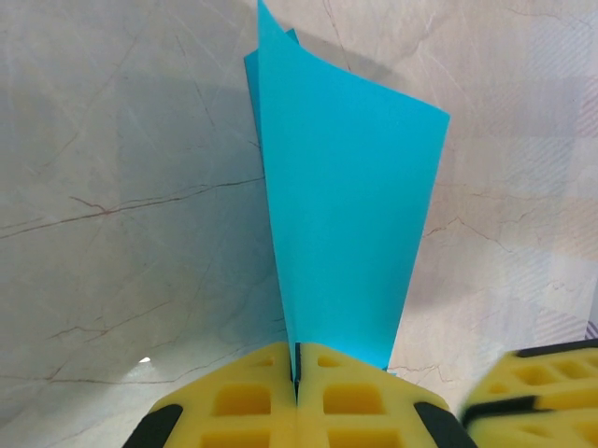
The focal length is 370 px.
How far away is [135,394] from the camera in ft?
0.315

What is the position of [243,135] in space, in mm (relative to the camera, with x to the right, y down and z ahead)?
(-14, -25, 103)

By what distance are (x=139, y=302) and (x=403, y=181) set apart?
0.371ft

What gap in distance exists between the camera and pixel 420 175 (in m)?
0.164

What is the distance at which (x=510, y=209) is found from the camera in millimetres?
239

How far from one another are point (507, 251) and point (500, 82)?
4.46 inches

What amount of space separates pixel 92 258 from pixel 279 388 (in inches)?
2.03

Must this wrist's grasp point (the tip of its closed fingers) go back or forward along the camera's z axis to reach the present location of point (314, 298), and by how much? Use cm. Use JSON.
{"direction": "forward", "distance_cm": 3.9}

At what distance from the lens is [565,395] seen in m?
0.105

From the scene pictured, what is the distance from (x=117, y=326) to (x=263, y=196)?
0.173 feet

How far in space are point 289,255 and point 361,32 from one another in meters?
0.080

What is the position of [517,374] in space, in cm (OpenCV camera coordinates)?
(7.4, 4.9, 12.0)

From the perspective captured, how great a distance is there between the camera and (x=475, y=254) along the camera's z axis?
0.215m

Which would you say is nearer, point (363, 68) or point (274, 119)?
point (274, 119)

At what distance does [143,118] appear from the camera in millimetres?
85

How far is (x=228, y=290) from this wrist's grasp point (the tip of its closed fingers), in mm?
30

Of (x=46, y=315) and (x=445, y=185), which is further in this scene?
(x=445, y=185)

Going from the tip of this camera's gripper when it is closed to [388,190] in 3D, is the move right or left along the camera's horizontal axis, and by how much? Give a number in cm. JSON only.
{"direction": "right", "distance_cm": 3.8}

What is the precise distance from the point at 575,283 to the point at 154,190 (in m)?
0.458

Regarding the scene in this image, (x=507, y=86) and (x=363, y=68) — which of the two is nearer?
(x=363, y=68)

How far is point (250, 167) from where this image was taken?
0.349 ft

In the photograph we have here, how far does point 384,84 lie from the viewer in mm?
137

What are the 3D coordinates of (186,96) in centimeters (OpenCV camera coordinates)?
(-2.7, -3.2, 9.1)

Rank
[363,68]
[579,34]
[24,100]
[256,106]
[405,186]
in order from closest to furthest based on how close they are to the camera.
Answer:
[24,100], [256,106], [363,68], [405,186], [579,34]

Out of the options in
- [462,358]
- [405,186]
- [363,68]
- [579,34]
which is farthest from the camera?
[579,34]

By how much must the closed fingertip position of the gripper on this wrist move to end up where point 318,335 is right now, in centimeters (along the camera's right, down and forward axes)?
(0.8, 0.6, 4.4)

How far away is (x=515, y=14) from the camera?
0.641 feet
